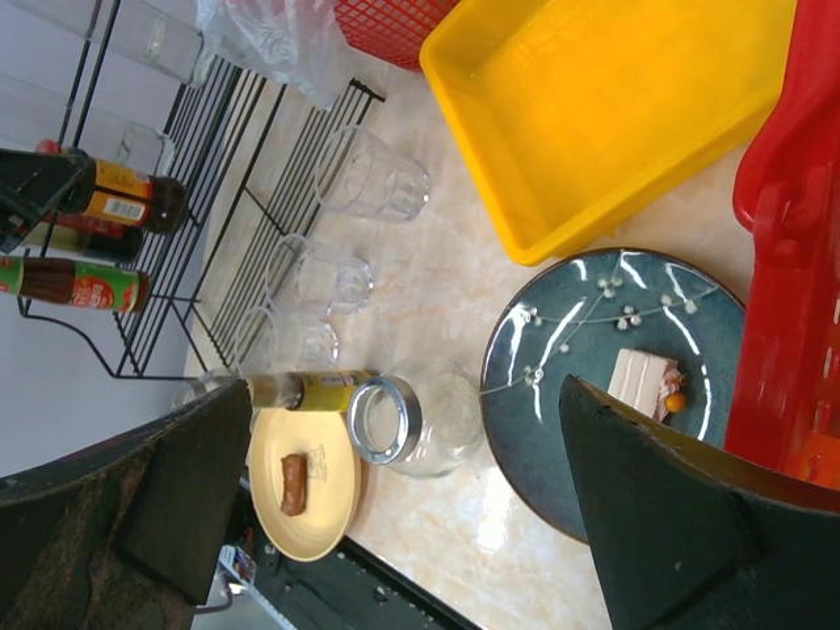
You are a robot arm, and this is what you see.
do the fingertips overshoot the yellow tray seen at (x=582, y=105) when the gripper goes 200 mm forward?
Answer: no
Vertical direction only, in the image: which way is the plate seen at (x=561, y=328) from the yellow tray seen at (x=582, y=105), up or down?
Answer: down
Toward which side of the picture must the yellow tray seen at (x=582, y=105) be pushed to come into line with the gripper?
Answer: left
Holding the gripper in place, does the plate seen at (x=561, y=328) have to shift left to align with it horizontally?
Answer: yes
